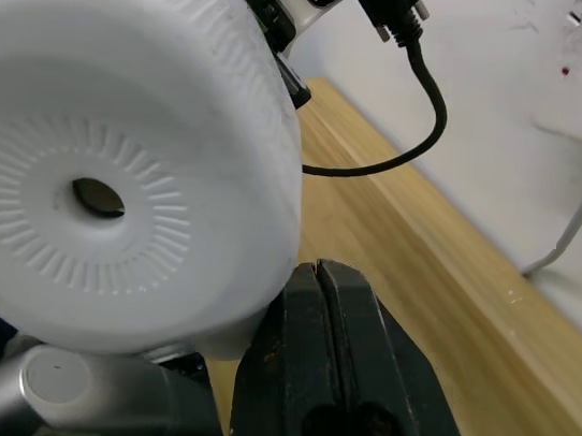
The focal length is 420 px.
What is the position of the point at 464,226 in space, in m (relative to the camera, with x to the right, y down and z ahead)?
(0.185, 0.009, 0.458)

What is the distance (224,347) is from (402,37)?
0.512 feet

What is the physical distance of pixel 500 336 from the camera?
35.5 cm

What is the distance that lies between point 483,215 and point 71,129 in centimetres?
49.1

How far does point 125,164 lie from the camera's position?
6.0cm

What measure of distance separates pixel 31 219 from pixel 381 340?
0.185 ft

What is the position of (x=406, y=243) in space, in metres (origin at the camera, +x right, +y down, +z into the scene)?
(0.119, 0.026, 0.442)

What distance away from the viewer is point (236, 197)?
59 millimetres

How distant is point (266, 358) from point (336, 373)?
0.010 metres

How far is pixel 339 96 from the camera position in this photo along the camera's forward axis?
2.288ft

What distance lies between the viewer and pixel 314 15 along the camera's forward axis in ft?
0.546

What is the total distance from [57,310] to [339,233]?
15.92 inches

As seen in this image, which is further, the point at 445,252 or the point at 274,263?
the point at 445,252

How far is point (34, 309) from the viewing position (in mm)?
66

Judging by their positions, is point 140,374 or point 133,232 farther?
point 140,374

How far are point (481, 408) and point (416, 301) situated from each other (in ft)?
0.340

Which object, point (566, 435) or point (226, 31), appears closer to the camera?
point (226, 31)

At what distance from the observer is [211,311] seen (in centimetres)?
6.4

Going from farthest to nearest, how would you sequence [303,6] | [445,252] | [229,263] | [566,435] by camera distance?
[445,252] > [566,435] > [303,6] > [229,263]

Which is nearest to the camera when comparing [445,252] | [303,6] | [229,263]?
[229,263]

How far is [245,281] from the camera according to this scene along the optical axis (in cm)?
6.2

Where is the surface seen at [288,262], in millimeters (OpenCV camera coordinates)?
(0, 7, 63)

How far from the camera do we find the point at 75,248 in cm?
6.5
